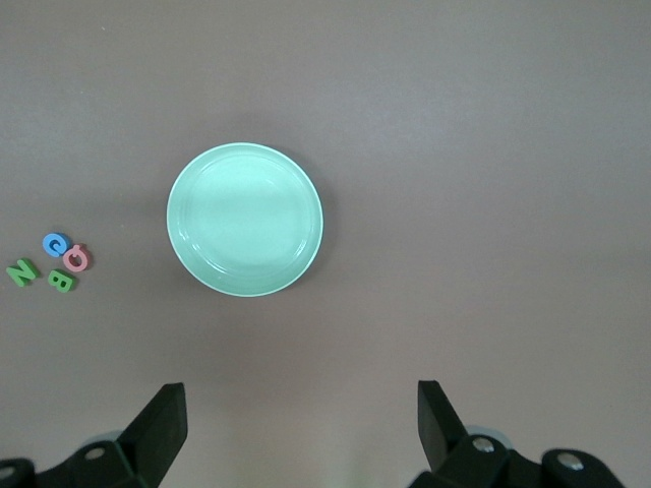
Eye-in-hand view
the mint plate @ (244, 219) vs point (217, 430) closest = mint plate @ (244, 219)
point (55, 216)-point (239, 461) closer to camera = point (55, 216)
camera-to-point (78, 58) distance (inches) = 19.0
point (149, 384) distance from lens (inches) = 23.0
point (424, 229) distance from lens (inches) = 20.8
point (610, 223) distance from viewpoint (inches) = 20.6
